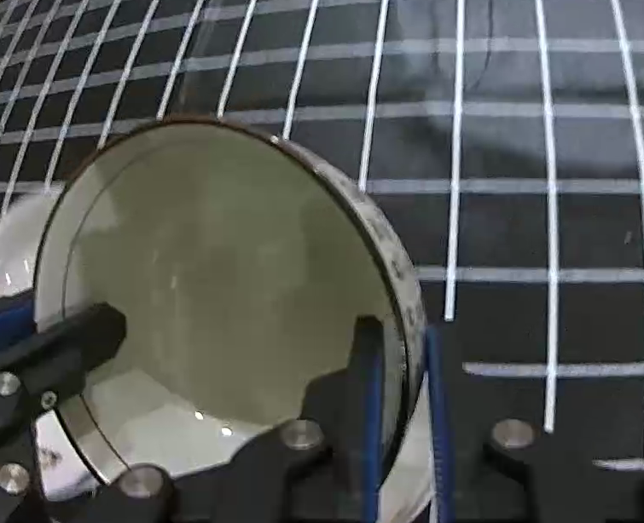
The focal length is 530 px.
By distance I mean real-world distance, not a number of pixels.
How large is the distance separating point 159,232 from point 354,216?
70 millimetres

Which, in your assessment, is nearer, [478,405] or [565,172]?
[478,405]

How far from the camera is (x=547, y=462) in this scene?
7.1 cm

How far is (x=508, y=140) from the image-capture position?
0.869 ft

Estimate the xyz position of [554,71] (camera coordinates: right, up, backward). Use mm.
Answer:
(133, 109, -266)

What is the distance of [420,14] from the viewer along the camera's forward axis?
12.01 inches

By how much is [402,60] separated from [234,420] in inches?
9.27

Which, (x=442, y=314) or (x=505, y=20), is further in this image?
(x=505, y=20)

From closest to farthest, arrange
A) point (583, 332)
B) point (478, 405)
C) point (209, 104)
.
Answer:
point (478, 405), point (583, 332), point (209, 104)

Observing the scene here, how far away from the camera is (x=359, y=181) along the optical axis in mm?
286

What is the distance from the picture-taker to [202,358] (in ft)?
0.533

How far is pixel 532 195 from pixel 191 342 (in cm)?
18.5

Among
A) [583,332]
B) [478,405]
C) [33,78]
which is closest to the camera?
[478,405]

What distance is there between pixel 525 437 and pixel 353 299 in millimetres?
74

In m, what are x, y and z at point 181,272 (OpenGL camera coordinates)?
(-0.044, -0.004, -0.160)

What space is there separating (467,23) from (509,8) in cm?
3.0

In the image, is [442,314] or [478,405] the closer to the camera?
[478,405]

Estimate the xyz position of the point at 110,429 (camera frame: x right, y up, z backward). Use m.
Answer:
(-0.062, -0.049, -0.137)

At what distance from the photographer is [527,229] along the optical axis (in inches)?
9.83

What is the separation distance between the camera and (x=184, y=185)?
14.4 cm

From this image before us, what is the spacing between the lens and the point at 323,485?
0.252 ft

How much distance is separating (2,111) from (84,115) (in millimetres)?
133

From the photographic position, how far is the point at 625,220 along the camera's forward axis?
23.3 centimetres
